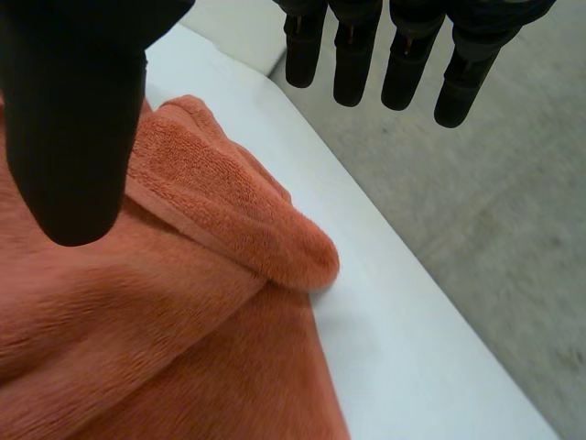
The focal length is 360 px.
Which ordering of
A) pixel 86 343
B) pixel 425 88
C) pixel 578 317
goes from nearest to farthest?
1. pixel 86 343
2. pixel 578 317
3. pixel 425 88

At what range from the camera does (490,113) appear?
1.669ft

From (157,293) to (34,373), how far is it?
0.054m

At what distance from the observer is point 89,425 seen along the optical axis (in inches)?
4.98

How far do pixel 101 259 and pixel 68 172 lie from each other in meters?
0.103

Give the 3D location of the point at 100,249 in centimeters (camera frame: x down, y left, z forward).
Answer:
(1.6, 9.2, 17.4)

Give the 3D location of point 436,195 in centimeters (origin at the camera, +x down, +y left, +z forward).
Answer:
(-3.3, -22.5, 55.4)

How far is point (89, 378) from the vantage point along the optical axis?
0.408ft

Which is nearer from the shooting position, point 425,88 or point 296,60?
point 296,60

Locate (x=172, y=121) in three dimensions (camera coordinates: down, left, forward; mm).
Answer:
(-71, 87, 268)

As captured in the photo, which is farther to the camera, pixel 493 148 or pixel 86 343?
pixel 493 148

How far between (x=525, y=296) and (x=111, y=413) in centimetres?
49.0

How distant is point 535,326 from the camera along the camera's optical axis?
447 mm

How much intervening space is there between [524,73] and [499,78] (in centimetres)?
3.0

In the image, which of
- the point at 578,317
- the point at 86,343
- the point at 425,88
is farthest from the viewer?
the point at 425,88

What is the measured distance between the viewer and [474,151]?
51.8cm

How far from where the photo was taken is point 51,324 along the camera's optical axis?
12.3 cm

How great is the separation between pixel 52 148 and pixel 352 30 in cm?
12.1

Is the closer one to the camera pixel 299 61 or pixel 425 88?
pixel 299 61

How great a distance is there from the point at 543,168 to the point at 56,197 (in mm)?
533

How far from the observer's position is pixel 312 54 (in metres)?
0.162

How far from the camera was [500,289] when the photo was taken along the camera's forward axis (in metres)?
0.478

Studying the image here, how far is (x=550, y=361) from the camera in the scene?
0.433 metres
